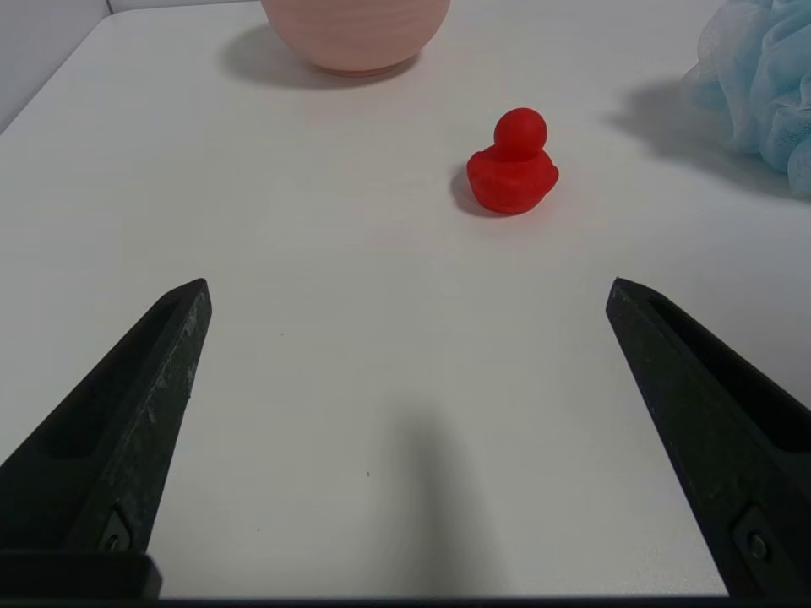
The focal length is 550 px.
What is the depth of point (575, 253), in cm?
24.8
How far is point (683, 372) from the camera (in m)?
0.094
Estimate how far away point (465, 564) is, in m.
0.157
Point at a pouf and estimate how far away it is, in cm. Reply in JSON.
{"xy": [804, 84], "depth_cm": 25.0}
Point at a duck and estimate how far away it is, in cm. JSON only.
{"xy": [513, 165], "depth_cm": 26.0}
